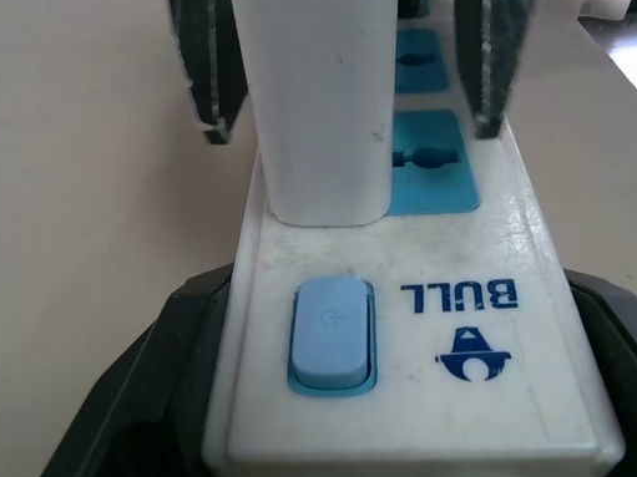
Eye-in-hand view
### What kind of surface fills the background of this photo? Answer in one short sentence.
The background is a plain, smooth, beige-grey surface.

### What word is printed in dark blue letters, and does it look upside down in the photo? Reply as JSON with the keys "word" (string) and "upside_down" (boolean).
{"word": "BULL", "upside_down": true}

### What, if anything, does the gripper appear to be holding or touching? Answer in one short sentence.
The dark gripper fingers are open around a white block-shaped piece, and it isn't clear that they are touching it.

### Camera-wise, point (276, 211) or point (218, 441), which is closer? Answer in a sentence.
That's point (218, 441).

